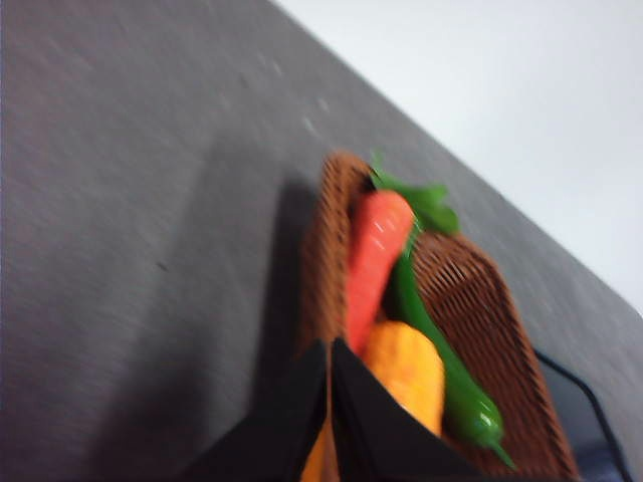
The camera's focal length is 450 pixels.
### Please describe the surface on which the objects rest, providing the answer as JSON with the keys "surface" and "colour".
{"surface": "flat tabletop-like surface", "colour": "dark grey"}

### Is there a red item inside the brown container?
Yes, a red item is inside the brown container.

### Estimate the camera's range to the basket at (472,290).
Around 15.2 inches

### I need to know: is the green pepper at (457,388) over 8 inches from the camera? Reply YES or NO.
YES

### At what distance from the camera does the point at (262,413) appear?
Around 3.4 inches

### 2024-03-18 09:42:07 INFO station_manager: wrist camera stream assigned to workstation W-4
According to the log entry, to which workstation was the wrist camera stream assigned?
Workstation W-4

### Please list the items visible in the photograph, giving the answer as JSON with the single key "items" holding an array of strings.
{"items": ["brown basket", "red elongated vegetable-like item", "green elongated vegetable-like item", "orange-yellow rounded item", "green leafy item", "dark object at the right edge", "black gripper jaws"]}

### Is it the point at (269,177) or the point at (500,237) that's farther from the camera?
The point at (500,237)

